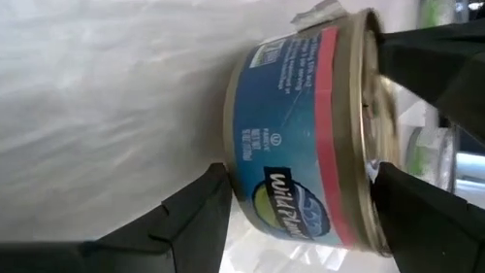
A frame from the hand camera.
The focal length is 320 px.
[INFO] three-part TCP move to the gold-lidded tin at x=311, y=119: Right by 0 cm, up by 3 cm and back by 1 cm.
